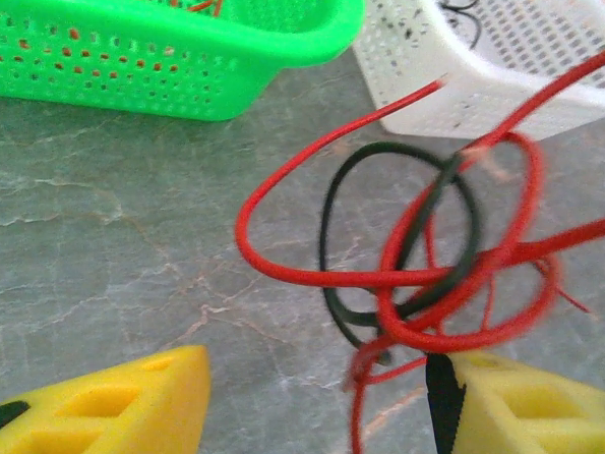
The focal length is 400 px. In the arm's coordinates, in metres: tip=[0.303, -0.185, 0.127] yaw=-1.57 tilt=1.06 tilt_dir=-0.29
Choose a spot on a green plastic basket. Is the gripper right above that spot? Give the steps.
Green plastic basket: at (77, 42)
Spot straight below the gripper: (316, 364)
Offset right in the picture ~ -0.085 m
Offset up in the picture ~ 0.125 m
Picture right, in the arm's axes = (cos(yaw), sin(yaw)) = (cos(-1.57), sin(-1.57)) = (0.001, -1.000)
Picture up, in the arm's axes = (-sin(yaw), cos(yaw)) = (1.000, 0.001)
Move = offset right * picture right + offset up * picture up = -0.085 * (0.001, -1.000) + 0.125 * (1.000, 0.001) = (0.125, 0.085) m
New position = tip + move = (0.303, -0.185) + (0.125, 0.085) = (0.428, -0.100) m
Distance to move = sqrt(0.125**2 + 0.085**2) = 0.151 m
Lined up (within 0.02 m)? 0.151 >= 0.02, so no
